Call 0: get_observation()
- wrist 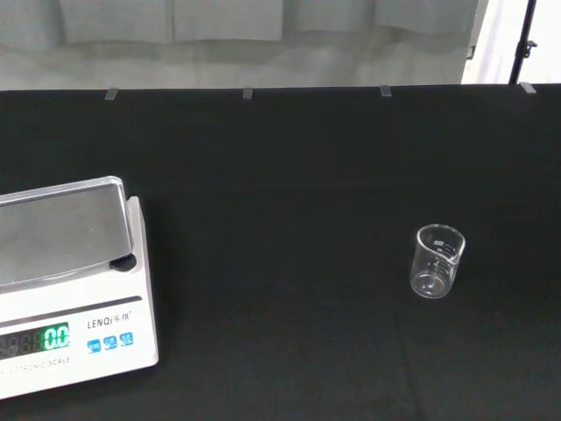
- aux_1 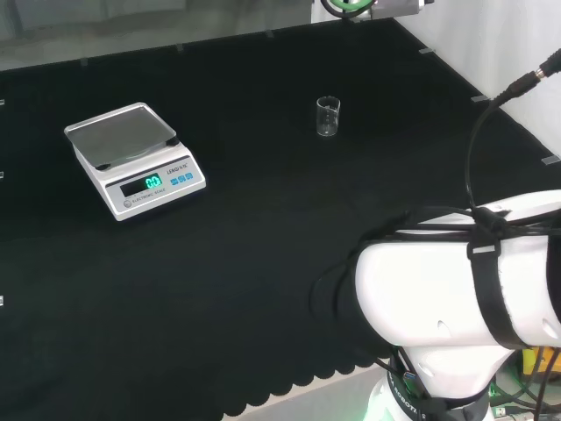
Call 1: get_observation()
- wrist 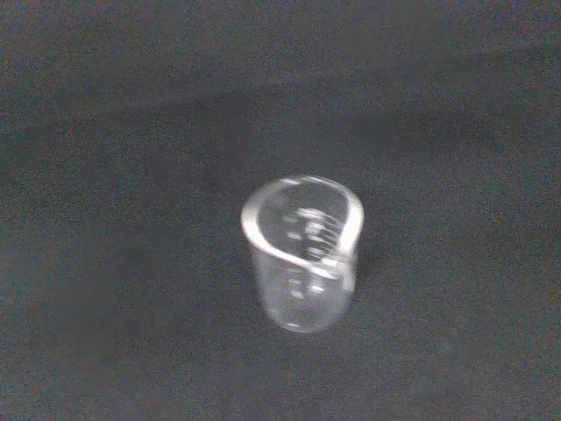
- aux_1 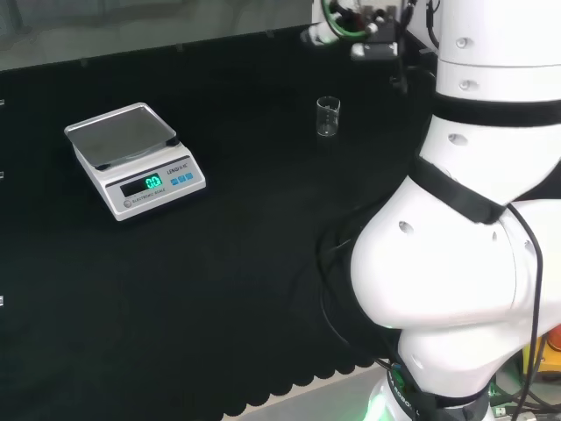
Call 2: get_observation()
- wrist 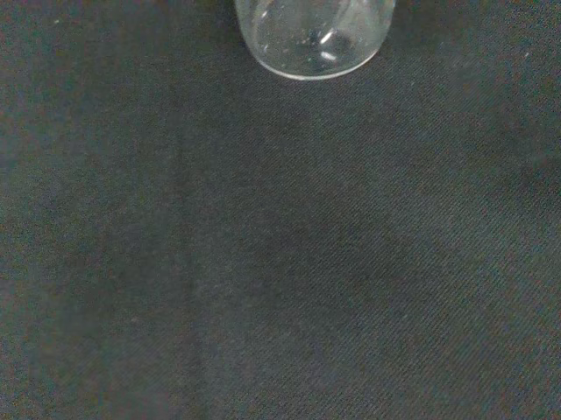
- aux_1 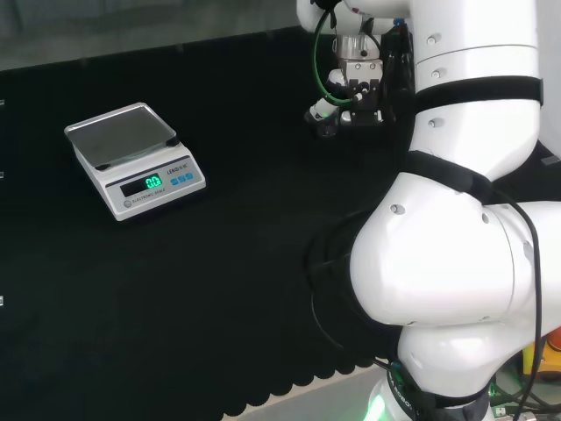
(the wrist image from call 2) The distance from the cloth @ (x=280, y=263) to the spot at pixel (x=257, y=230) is 0.5in.
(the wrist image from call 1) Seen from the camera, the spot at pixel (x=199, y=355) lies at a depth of 11.7in.
